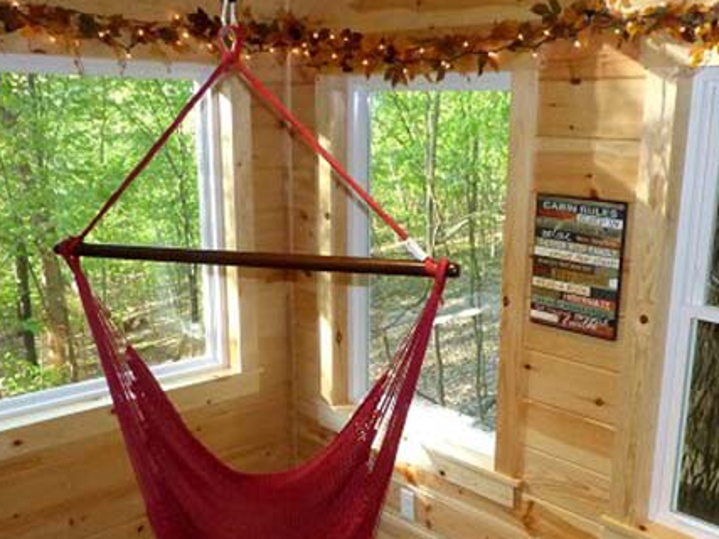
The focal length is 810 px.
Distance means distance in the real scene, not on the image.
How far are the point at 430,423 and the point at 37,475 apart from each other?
1334 millimetres

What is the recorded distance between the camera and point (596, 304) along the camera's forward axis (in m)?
2.21

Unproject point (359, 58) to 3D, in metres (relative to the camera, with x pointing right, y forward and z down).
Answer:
(0.00, 2.75, -0.69)

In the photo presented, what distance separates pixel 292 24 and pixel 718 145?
153cm

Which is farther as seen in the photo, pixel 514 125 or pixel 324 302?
pixel 324 302

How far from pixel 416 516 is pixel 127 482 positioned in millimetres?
1052

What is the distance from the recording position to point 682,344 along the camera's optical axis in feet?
6.80

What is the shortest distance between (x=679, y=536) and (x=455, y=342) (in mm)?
1070

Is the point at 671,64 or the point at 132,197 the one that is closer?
the point at 671,64

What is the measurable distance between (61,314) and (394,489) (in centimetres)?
134

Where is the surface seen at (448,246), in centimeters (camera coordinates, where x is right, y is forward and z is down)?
(33, 302, -8)

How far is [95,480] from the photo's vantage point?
2854 millimetres

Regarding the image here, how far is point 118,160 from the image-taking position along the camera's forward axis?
2.96 metres

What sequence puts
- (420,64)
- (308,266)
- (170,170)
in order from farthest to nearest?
1. (170,170)
2. (420,64)
3. (308,266)

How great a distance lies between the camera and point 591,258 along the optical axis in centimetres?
221

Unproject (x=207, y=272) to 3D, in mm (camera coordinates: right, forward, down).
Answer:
(-571, 3139, 15)

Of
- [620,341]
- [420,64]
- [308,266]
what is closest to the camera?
[308,266]

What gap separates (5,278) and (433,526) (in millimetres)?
1689

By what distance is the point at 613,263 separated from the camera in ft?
7.10

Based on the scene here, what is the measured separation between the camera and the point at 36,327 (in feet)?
9.37

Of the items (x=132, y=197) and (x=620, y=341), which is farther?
(x=132, y=197)

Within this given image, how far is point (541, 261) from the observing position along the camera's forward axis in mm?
2342

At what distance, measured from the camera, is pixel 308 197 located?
10.2 ft
